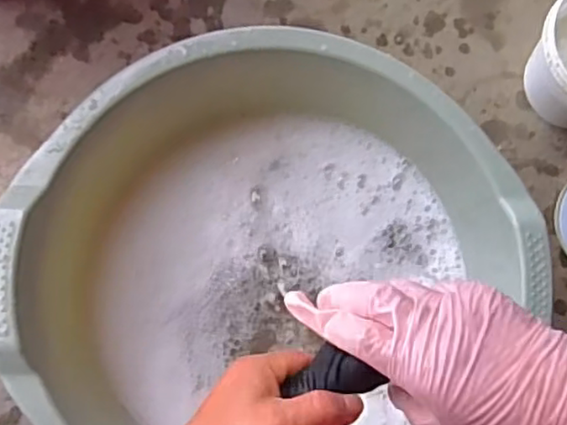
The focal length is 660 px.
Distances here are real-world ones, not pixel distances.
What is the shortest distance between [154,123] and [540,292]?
364 millimetres

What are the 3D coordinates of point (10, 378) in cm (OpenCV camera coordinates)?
(-19.7, 12.4, 50.4)

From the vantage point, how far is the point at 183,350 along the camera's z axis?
24.36 inches

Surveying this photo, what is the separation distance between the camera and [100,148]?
0.58 m

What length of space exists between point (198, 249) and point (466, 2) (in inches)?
16.40

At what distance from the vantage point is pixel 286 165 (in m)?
0.66

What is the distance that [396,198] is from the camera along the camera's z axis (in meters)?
0.65

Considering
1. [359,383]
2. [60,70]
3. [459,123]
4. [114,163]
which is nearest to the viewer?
[359,383]

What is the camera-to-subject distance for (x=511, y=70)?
2.421 feet

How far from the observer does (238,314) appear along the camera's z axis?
63.1 cm

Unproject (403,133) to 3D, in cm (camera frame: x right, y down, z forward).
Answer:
(12.1, -7.6, 64.9)

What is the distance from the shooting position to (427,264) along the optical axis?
637 mm

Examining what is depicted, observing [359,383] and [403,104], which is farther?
[403,104]

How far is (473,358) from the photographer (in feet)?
1.04

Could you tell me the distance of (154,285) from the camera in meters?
0.62

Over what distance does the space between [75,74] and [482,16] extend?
1.485ft

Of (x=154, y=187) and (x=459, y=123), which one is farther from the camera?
(x=154, y=187)

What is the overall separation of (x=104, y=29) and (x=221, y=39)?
0.861 ft

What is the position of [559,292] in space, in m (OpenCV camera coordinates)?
(0.305, 0.088, 0.684)

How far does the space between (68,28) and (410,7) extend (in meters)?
0.37

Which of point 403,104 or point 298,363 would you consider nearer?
point 298,363

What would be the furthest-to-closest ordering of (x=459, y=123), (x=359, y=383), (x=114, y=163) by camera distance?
1. (x=114, y=163)
2. (x=459, y=123)
3. (x=359, y=383)

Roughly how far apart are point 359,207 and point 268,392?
0.34 m
